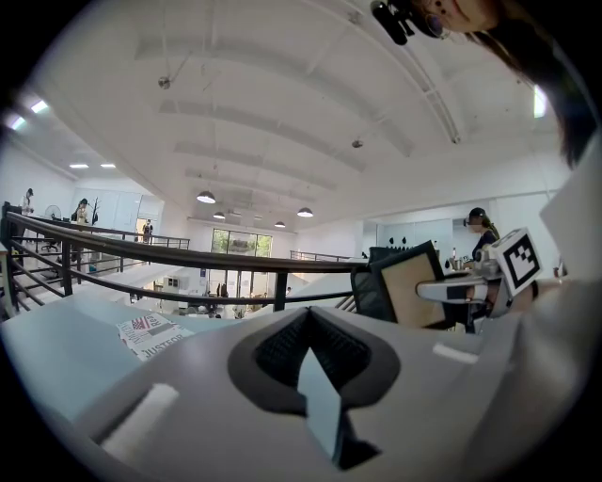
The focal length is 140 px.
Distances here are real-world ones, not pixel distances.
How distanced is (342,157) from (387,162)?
1222mm

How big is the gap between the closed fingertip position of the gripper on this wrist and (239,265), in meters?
0.613

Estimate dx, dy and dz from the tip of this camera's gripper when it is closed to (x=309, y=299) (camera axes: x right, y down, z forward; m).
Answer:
(0.031, 0.326, 0.716)

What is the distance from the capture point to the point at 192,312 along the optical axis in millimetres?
4158

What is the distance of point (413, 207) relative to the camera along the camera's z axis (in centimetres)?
263.0

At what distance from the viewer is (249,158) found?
362.5 centimetres

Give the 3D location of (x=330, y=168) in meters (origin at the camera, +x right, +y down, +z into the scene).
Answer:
(0.804, -2.060, 3.937)

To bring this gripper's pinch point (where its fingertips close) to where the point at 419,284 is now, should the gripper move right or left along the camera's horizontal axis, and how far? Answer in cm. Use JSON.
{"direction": "right", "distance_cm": 17.5}

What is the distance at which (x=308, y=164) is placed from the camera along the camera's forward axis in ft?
12.541

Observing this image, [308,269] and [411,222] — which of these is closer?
[308,269]

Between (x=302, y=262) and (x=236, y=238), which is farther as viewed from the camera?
(x=236, y=238)

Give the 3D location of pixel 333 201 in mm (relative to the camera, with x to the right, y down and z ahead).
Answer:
(1116, -1353, 5147)

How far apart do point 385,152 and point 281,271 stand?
3.789m

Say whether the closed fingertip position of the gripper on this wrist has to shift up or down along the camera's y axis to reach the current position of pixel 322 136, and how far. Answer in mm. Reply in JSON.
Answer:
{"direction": "up", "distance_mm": 2383}

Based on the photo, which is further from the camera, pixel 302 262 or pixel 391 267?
pixel 302 262

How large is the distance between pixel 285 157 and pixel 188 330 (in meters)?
4.155

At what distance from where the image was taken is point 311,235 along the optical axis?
6.175 m

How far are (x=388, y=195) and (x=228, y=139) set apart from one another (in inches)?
168.77

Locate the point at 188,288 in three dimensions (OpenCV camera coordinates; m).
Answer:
(-4.493, 1.978, 4.473)

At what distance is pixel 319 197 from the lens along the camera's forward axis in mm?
5621

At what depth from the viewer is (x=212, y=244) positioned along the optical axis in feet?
17.525

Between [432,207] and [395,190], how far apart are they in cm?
100.9

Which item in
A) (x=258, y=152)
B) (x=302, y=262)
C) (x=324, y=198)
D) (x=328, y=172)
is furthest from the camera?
(x=324, y=198)

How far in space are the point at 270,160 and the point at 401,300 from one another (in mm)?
4429

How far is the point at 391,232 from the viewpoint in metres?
4.707

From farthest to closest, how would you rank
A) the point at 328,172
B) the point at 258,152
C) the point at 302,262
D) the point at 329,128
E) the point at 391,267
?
the point at 328,172
the point at 258,152
the point at 329,128
the point at 302,262
the point at 391,267

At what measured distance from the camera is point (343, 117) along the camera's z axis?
2.186 meters
